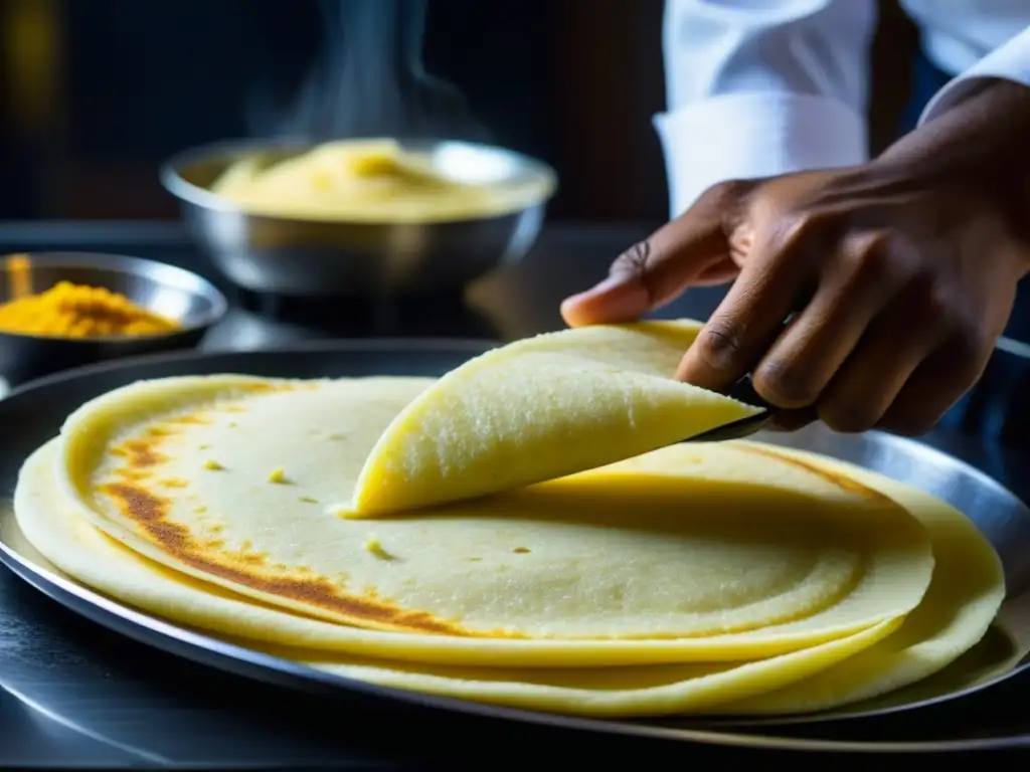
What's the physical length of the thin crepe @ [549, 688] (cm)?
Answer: approx. 25.9 cm
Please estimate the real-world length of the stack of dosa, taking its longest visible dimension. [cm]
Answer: approx. 29.3 cm
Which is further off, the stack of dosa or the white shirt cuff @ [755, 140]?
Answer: the white shirt cuff
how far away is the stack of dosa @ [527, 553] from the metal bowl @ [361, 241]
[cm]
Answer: approx. 36.8 cm
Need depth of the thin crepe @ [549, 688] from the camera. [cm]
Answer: approx. 54.4 cm
